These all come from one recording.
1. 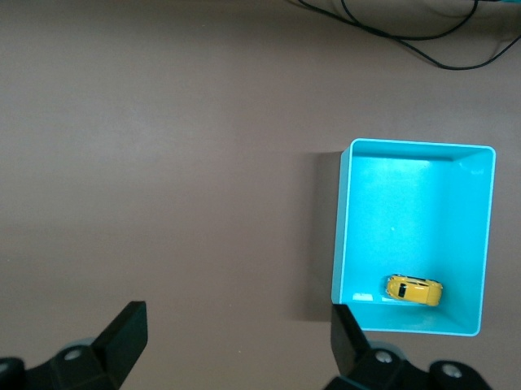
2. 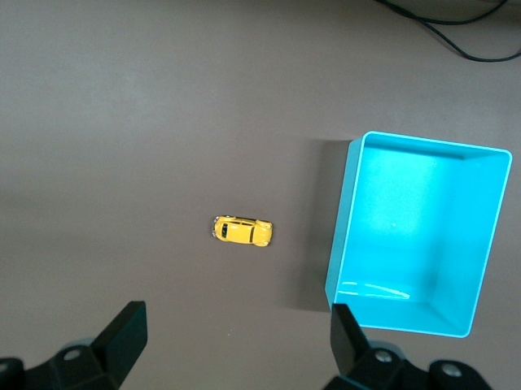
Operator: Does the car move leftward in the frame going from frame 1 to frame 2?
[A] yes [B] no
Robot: A
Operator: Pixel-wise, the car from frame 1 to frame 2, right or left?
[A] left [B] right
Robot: A
